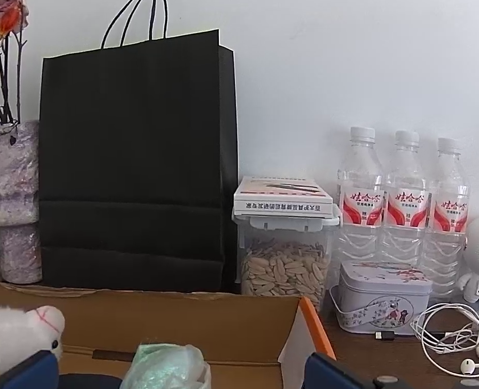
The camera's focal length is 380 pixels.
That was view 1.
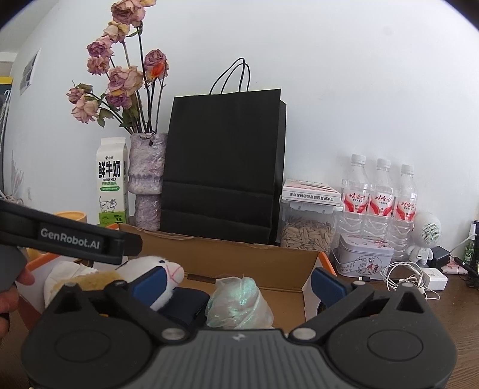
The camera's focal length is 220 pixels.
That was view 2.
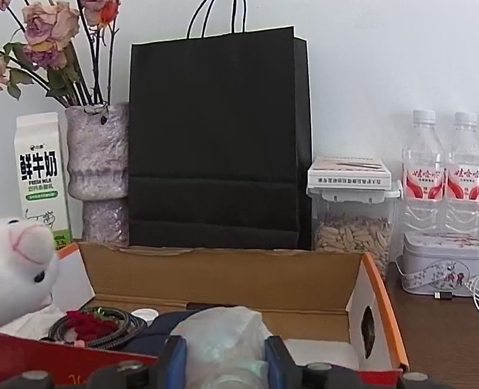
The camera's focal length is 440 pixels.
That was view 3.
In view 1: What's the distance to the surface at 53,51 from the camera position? 55.2 centimetres.
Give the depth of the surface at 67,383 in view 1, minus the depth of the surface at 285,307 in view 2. -5.2 centimetres.
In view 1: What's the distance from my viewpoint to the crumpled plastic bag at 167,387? 19.9 centimetres.
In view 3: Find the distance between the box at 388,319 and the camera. 29.0 centimetres.
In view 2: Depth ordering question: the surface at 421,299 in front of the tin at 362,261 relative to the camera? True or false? True.
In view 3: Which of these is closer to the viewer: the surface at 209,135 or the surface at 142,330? The surface at 142,330.
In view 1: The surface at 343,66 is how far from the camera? 50.1 centimetres.
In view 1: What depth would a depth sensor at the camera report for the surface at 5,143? 45.7 centimetres.
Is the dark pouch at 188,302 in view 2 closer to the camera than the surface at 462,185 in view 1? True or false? True.
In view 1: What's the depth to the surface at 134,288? 45.9 centimetres.
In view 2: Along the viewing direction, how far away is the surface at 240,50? 46.6 centimetres.
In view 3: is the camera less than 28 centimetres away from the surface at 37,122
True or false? False.
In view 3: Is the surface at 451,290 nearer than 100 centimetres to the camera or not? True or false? True.
